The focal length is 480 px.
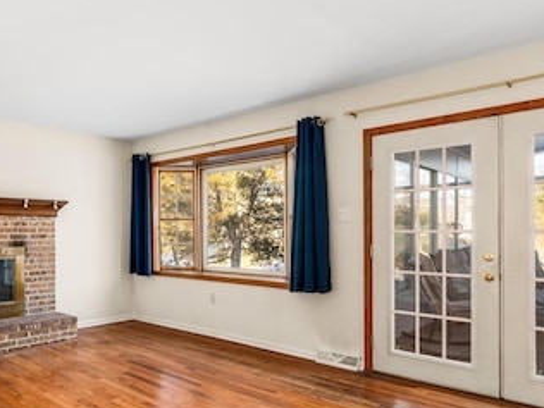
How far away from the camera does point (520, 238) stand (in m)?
3.65

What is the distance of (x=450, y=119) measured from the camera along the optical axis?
3.97 metres

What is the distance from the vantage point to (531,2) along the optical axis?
9.86ft

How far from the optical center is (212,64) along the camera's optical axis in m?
3.66

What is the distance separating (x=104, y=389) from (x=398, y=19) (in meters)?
3.17

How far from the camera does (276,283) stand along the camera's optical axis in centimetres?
493

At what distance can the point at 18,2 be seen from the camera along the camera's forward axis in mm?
2508

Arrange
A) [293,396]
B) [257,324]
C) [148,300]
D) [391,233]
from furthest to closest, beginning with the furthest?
1. [148,300]
2. [257,324]
3. [391,233]
4. [293,396]

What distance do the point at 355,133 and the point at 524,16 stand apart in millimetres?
1522

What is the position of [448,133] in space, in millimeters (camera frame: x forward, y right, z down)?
(3981, 1281, -517)

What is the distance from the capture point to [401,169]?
13.8 feet

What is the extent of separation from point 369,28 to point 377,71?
89 cm

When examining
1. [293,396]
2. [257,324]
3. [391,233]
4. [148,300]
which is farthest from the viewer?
[148,300]

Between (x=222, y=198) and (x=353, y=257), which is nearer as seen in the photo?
(x=353, y=257)

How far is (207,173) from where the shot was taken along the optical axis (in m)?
5.79

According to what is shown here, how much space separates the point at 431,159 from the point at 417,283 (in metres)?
0.98

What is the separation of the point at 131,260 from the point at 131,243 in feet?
0.74

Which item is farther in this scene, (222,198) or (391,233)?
(222,198)

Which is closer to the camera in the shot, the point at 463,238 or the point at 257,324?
the point at 463,238

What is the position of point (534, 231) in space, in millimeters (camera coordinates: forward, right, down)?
(3615, 1718, 201)

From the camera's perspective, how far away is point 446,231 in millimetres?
3956

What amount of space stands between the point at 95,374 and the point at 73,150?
2.92 m

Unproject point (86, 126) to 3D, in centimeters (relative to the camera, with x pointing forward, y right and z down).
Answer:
(536, -215, -90)
